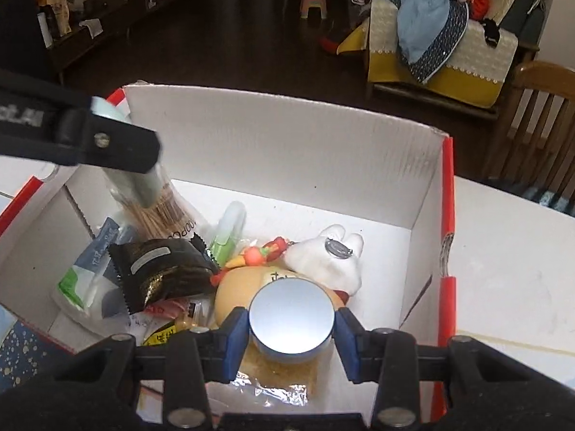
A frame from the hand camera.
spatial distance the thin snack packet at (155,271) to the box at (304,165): 5.9 inches
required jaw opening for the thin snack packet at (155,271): 1.6 inches
